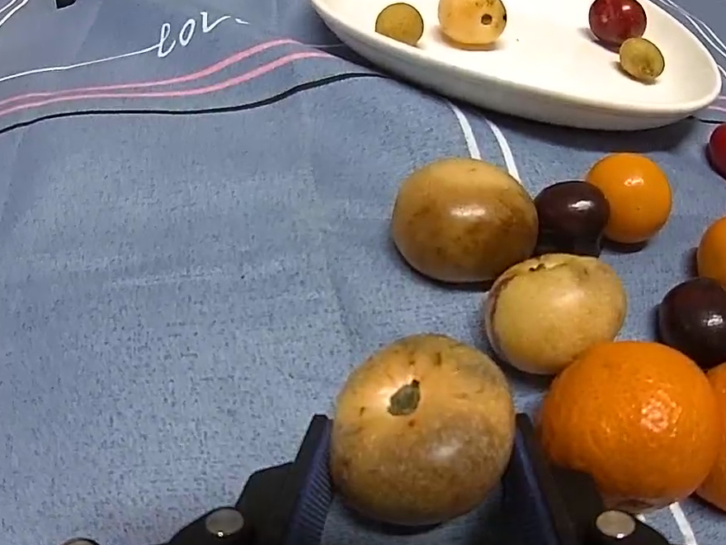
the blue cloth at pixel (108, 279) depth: 144 mm
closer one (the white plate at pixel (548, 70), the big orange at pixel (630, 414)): The big orange
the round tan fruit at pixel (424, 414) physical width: 39 mm
